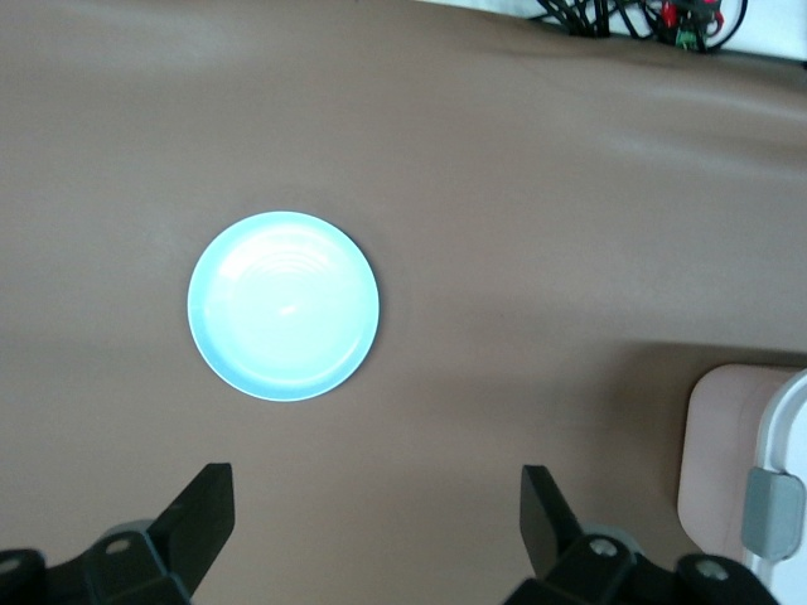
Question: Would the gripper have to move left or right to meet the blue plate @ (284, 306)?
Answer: left

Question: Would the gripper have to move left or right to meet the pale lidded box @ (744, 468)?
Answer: right

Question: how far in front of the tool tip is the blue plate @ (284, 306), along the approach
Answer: 12.9 inches

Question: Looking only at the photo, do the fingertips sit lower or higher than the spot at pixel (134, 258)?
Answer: lower

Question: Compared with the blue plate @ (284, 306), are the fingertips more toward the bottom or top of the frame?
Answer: bottom

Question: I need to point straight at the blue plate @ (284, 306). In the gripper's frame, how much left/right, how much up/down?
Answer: left: 4.5 inches, then up: 1.4 inches

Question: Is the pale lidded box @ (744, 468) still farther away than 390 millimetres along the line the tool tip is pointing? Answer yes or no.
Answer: no

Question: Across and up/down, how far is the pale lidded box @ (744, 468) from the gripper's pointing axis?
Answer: right: 11.2 inches, then down: 3.5 inches

